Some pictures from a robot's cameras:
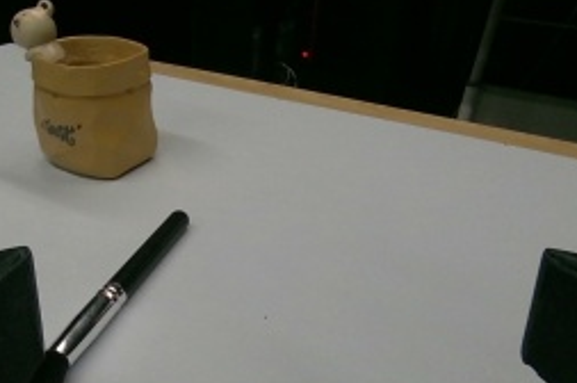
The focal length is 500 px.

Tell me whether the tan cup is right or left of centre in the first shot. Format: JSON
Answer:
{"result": "left"}
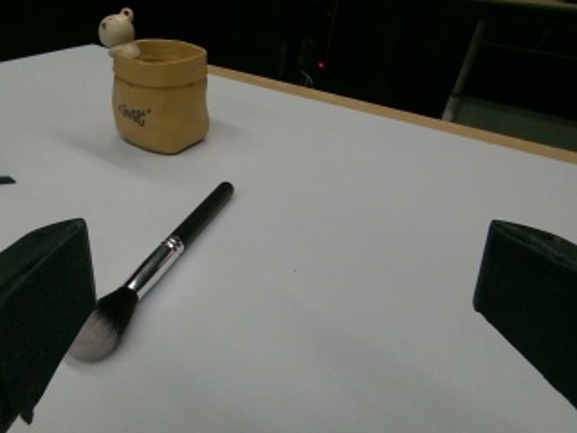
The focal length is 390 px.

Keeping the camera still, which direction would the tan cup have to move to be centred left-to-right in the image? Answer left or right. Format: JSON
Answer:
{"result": "right"}
